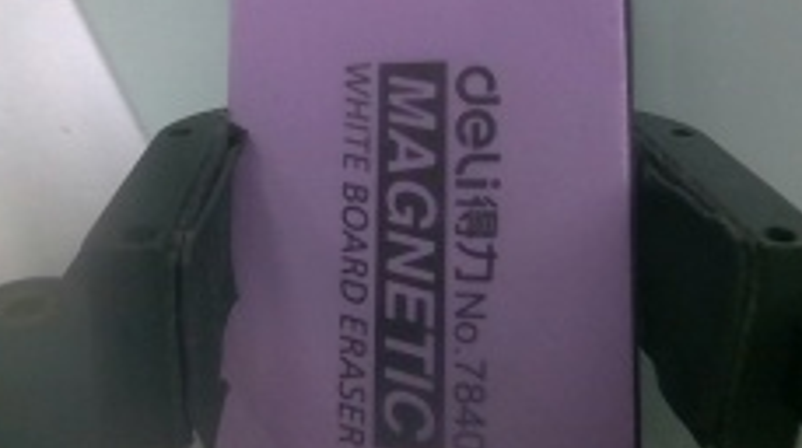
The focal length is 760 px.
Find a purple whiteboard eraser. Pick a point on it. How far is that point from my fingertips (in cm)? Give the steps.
Where the fingertips would meet: at (412, 166), depth ≈ 11.2 cm
Purple whiteboard eraser: at (429, 425), depth ≈ 7.6 cm
Ahead = object depth - fingertip depth = 7.6 - 11.2 = -3.6 cm
Right of the fingertips ≈ -0.1 cm
Down from the fingertips ≈ 2.4 cm
Straight-line distance = sqrt(ahead^2 + right^2 + down^2) = sqrt((-3.6)^2 + (-0.1)^2 + 2.4^2) = 4.3 cm
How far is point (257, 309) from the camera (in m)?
0.08
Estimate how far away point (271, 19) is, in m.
0.09
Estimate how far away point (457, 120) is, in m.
0.08
